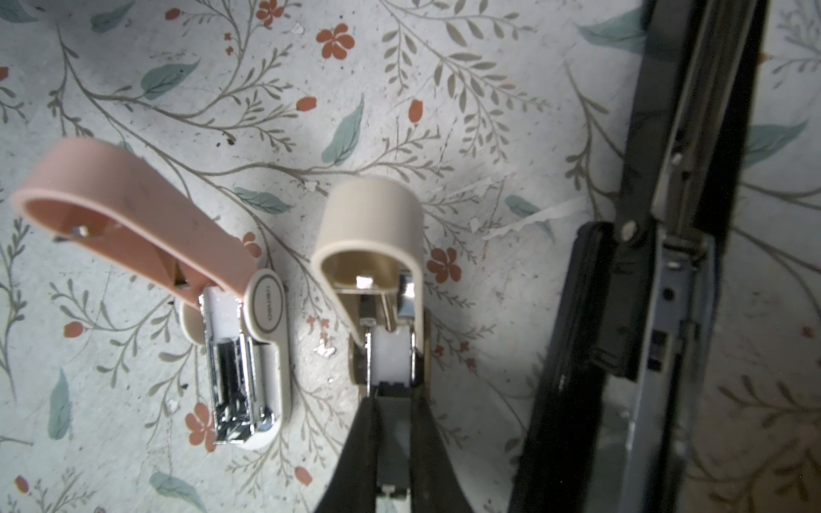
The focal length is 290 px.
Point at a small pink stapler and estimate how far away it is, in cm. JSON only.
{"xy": [92, 193], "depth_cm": 5.9}
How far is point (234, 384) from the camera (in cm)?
10.8
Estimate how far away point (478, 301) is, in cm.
11.6
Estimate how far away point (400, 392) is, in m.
0.095
